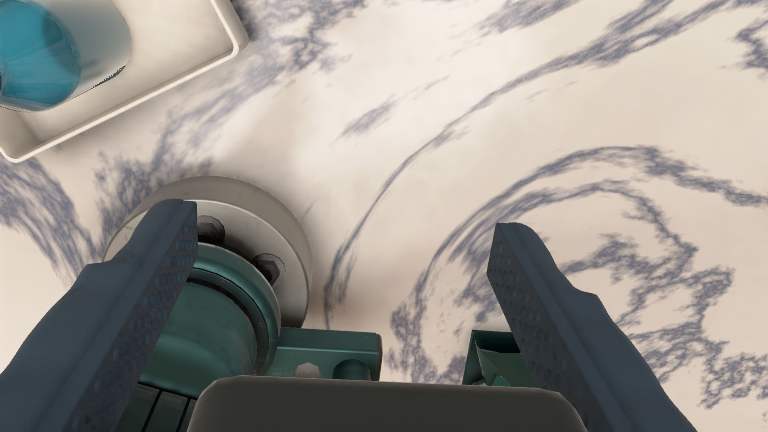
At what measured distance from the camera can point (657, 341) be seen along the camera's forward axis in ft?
1.73

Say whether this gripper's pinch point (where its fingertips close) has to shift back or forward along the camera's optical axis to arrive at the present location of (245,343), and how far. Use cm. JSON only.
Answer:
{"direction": "forward", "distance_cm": 18.6}

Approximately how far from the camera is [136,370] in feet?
0.38

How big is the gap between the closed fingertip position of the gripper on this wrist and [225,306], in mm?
211

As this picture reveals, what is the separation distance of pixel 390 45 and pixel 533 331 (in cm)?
31.9

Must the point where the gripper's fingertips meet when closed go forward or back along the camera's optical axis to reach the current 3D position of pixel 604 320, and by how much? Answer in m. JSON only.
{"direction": "back", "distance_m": 0.043}

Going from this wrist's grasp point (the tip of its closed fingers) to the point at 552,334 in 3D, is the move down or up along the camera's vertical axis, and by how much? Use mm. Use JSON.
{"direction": "down", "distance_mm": 18}

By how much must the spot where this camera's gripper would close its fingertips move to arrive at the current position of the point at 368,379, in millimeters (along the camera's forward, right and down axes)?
(232, 0, 102)

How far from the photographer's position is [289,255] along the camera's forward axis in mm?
424

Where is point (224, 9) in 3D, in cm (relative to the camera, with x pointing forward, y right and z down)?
(37.1, -9.8, -12.6)

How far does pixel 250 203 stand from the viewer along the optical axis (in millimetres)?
419

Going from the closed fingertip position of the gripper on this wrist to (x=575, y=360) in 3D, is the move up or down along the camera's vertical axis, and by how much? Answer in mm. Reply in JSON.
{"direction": "down", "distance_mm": 20}

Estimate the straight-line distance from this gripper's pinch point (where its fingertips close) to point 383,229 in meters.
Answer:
0.30

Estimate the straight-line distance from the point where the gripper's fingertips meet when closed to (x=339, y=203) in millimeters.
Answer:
293

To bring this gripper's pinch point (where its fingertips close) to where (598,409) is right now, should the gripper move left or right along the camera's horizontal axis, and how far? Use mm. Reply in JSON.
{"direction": "right", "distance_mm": 46}

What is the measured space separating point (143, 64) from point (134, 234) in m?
0.31

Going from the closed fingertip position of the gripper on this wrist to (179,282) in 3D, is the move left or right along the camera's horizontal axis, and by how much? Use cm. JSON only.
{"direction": "left", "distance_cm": 4.0}

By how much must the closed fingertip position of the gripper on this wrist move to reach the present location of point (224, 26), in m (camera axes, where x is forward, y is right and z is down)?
(0.195, -0.086, -0.120)

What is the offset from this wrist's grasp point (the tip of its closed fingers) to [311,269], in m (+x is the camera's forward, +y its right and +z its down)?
(0.294, -0.045, 0.035)

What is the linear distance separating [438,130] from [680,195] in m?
0.20
